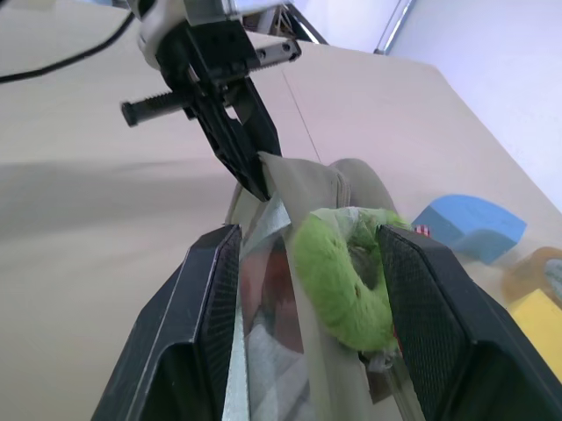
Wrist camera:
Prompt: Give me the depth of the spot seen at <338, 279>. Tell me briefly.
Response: 10.5 centimeters from the camera.

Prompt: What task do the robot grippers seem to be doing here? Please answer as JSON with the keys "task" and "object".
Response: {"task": "holding a bag open and handling a fuzzy item at its opening", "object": "grey bag with a clear panel"}

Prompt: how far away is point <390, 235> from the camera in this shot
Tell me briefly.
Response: It's about 9.5 centimeters away.

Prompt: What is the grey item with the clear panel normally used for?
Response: Holding and carrying small items

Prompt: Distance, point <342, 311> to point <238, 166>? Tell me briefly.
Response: 11.8 centimeters

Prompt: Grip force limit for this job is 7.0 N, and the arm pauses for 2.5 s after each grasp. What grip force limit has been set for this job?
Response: 7.0 N

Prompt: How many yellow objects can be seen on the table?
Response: One

